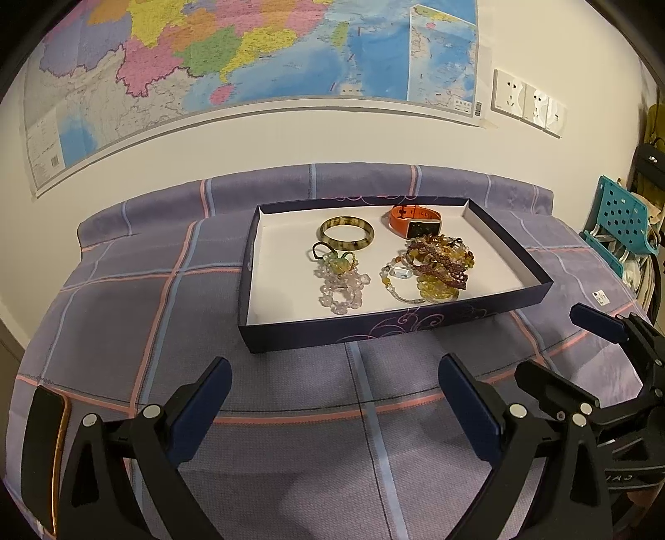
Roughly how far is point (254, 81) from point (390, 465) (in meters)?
0.447

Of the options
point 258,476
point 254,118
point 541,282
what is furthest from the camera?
point 254,118

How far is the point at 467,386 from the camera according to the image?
0.081m

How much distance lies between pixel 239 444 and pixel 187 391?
0.080m

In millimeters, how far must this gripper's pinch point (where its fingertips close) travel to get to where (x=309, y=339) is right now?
50

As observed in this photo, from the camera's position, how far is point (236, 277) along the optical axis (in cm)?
23.7

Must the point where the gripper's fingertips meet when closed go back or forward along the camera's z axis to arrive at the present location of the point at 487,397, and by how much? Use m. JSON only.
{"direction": "back", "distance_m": 0.059}

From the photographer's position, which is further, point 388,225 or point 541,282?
point 388,225

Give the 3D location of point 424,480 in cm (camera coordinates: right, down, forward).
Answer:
(5.4, 11.5, 11.2)

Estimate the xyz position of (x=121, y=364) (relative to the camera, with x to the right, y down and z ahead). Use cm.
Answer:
(-18.2, 6.7, 15.6)

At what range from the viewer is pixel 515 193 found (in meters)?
0.418

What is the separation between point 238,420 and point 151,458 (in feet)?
0.349

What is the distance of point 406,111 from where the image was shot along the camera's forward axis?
325mm

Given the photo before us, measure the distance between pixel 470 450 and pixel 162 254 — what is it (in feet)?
1.197

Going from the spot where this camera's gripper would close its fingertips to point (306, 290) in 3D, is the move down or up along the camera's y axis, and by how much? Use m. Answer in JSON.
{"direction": "up", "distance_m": 0.032}

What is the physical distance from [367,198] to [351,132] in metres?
0.132

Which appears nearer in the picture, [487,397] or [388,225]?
[487,397]

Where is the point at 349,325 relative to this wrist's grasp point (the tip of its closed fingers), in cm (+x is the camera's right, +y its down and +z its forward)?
(1.1, -0.9, 4.2)

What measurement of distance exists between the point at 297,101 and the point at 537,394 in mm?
414

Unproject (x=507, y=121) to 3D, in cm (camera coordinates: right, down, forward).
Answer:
(34.2, -32.4, 33.2)

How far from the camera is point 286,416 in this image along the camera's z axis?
14.5cm

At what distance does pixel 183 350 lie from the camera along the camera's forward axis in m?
0.175

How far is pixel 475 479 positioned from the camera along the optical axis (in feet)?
0.349

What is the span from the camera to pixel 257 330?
0.162 m

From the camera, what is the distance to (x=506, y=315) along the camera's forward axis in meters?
0.205

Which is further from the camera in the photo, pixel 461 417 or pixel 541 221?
pixel 541 221

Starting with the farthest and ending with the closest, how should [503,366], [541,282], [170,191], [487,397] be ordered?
[170,191] → [541,282] → [503,366] → [487,397]
